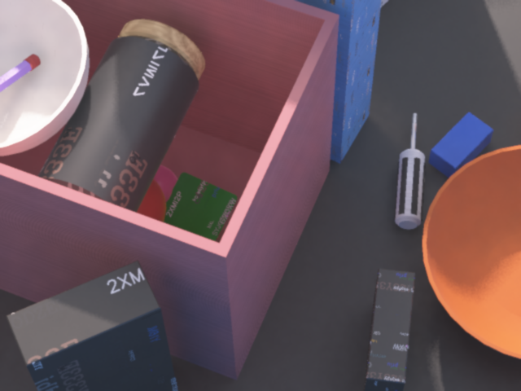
> what depth is the box at (389, 331) at
Approximately 96 cm
> What distance separates the block at (461, 145) from the camera?
Approximately 109 cm
> In this picture, how far from the camera is the screwdriver at (410, 185)?
Approximately 107 cm
